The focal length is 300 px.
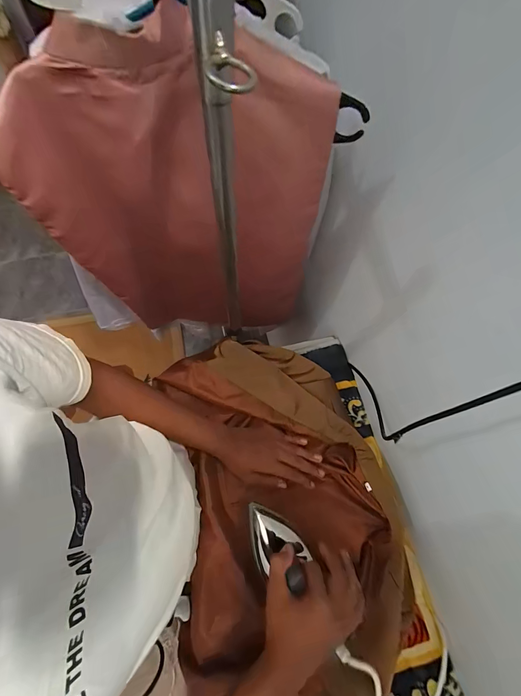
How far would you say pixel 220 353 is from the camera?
63.4 cm

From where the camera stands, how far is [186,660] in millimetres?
464

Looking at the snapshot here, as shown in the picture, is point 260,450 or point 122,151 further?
point 260,450

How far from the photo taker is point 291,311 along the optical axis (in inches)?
30.33

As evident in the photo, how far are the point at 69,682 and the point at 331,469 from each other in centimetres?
46.7

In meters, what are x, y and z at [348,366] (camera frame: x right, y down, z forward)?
(0.191, 0.044, 0.663)

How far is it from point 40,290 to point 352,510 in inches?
91.52

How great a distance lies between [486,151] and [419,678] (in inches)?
38.62

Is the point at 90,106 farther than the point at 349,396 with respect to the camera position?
No

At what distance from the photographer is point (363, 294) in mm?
827

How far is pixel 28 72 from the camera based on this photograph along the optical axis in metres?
0.334

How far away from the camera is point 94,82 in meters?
0.341

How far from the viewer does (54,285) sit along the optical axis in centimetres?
203.3

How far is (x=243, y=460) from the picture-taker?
0.501 m

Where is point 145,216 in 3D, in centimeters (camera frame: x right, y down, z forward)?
(-19.7, -22.3, 52.4)

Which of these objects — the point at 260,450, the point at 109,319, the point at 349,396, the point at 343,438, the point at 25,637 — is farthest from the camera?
the point at 109,319

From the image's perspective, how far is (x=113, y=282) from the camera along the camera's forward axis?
65.6cm

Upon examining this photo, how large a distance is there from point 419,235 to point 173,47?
0.669m

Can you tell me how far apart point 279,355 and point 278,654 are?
0.453 m

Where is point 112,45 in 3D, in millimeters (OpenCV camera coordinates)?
(-144, -290, 303)

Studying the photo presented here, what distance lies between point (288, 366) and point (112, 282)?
42.1cm

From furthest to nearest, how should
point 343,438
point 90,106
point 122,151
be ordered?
point 343,438 > point 122,151 > point 90,106
